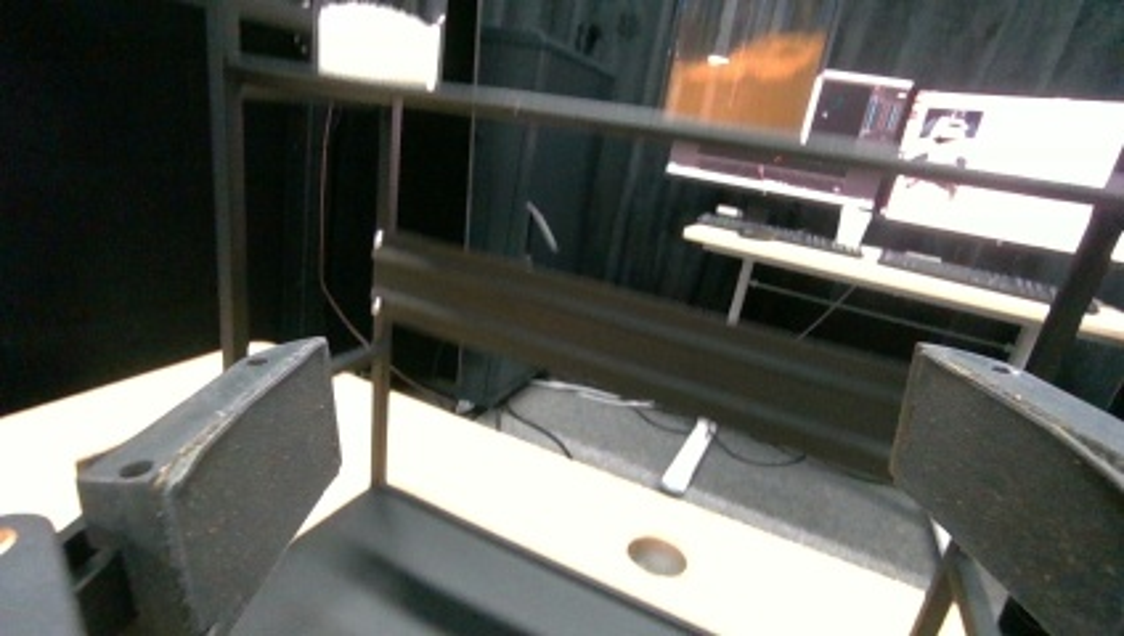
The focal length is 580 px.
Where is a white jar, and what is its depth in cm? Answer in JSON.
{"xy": [377, 33], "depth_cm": 25.1}
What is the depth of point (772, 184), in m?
1.834
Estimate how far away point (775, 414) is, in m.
0.261
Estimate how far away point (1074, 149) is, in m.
1.431
